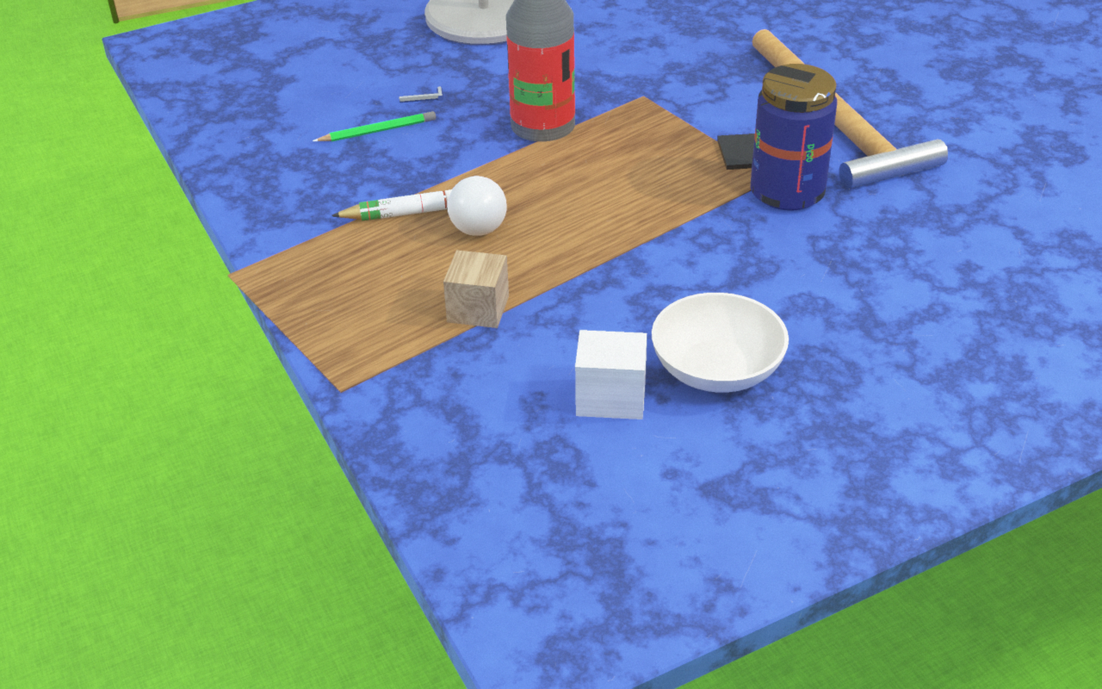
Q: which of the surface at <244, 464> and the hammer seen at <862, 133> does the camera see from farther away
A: the surface at <244, 464>
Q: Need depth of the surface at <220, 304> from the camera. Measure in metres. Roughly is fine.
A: 2.3 meters
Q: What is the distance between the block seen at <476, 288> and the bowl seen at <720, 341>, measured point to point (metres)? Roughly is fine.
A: 0.2 meters
